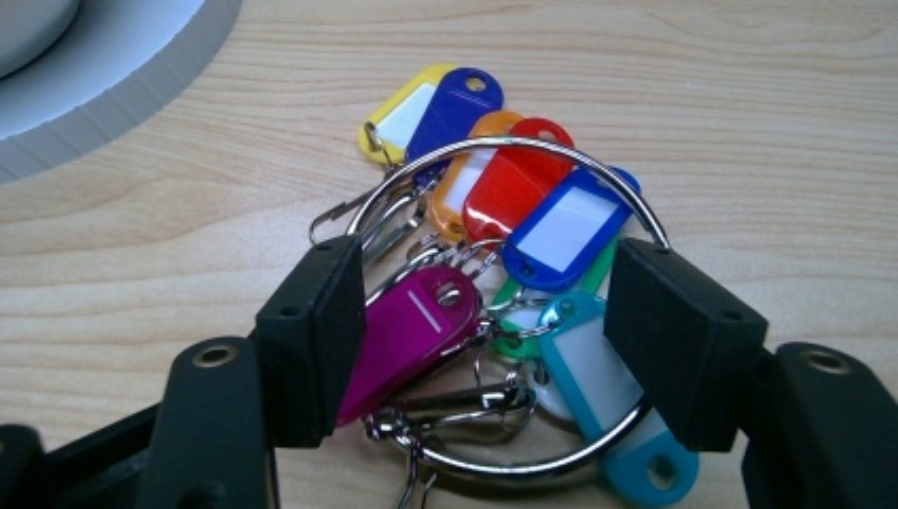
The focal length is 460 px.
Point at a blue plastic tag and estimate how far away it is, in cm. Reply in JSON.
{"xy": [562, 236], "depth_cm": 11.7}
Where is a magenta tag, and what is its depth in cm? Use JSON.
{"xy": [422, 314], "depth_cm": 10.4}
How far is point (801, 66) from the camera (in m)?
0.15
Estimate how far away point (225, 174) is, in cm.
14.6
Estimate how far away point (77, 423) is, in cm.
11.4
